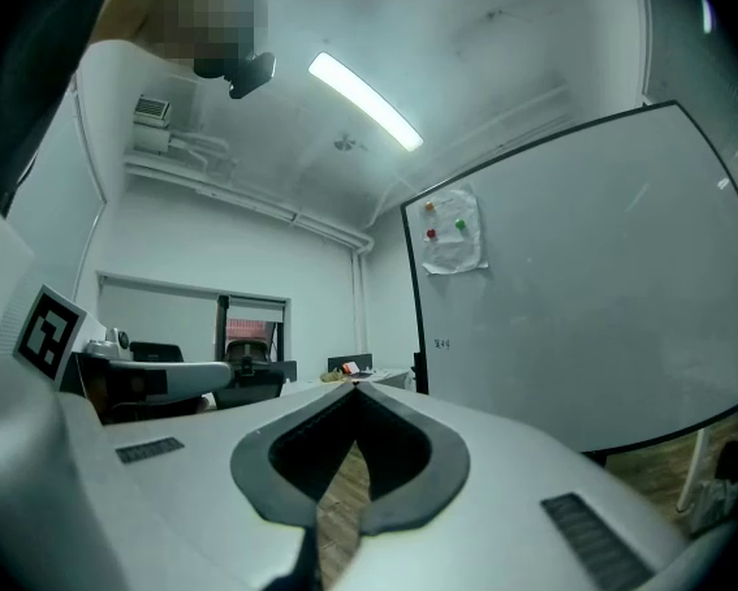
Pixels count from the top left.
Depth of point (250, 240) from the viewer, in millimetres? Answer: About 2149 mm from the camera.
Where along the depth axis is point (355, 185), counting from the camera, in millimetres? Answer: Roughly 2781 mm from the viewpoint.
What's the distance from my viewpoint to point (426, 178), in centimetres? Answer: I'd estimate 253.1 cm.
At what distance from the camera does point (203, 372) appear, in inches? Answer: Around 4.9 in.
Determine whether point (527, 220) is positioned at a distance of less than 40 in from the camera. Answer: yes
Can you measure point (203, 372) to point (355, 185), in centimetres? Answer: I get 318.7 cm.
